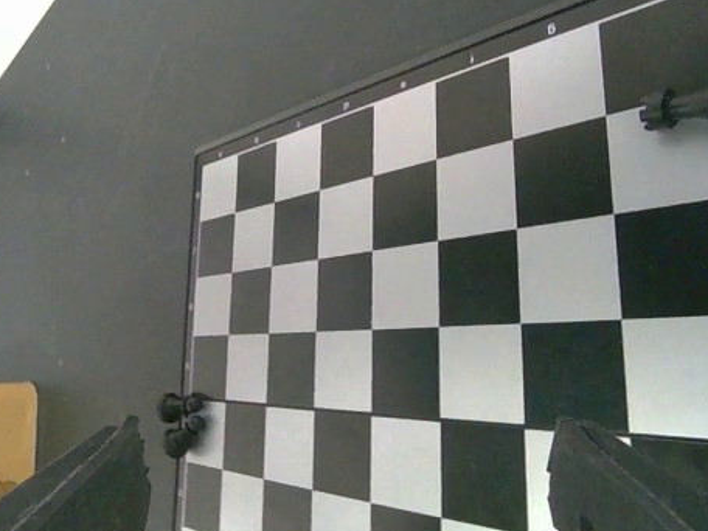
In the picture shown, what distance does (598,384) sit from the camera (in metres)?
0.180

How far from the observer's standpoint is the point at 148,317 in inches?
15.32

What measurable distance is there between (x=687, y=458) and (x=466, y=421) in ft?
0.218

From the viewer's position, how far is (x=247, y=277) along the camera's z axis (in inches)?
11.76

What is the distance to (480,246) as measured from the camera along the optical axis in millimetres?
212

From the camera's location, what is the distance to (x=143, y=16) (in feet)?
1.507

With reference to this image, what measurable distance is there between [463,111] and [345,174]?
0.060m

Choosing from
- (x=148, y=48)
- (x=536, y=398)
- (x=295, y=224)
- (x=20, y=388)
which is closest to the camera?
(x=536, y=398)

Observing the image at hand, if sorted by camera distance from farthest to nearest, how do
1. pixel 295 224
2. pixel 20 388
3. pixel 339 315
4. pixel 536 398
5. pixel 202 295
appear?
1. pixel 20 388
2. pixel 202 295
3. pixel 295 224
4. pixel 339 315
5. pixel 536 398

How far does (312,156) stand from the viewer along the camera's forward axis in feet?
0.912

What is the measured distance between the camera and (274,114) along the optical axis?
328mm

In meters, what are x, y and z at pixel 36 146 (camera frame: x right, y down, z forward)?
(-0.315, -0.118, 0.585)

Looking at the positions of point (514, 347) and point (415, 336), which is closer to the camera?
point (514, 347)

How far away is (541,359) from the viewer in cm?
19.3

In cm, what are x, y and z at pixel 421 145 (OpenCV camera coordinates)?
(2.6, -4.7, 23.6)

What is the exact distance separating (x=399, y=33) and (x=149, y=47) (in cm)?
25.0

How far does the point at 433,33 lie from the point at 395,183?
0.072 m

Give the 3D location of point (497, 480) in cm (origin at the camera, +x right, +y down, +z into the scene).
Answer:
(4.6, 6.8, 19.7)

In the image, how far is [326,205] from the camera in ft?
0.878

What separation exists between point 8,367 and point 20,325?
0.043 metres

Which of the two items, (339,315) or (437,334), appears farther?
(339,315)

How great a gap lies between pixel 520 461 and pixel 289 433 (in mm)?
107
